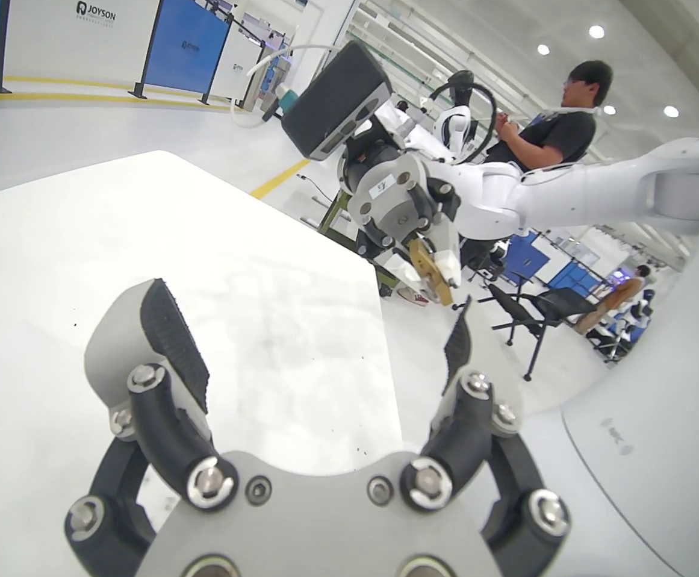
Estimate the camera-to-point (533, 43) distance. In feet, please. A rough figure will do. 14 feet
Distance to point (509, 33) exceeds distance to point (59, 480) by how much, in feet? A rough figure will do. 14 feet
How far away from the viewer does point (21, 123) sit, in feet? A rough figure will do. 4 feet
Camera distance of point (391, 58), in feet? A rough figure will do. 17 feet
